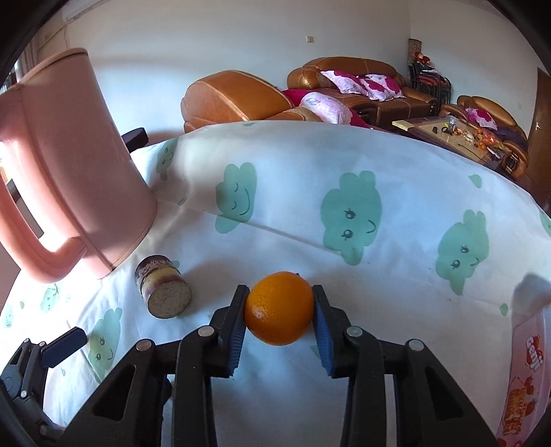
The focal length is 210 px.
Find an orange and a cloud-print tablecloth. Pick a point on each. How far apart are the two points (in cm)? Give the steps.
Orange: at (280, 308), depth ~ 9.4 cm
Cloud-print tablecloth: at (396, 292), depth ~ 12.1 cm
Difference across the image ~ 7.8 cm
Depth difference = 12.1 - 9.4 = 2.7 cm
Total distance = sqrt(difference across the image**2 + depth difference**2) = sqrt(7.8**2 + 2.7**2) = 8.3 cm
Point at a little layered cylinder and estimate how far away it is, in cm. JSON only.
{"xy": [164, 292], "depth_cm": 11.5}
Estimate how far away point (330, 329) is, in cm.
7.7
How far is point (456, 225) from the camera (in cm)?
10.7
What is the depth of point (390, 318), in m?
0.111
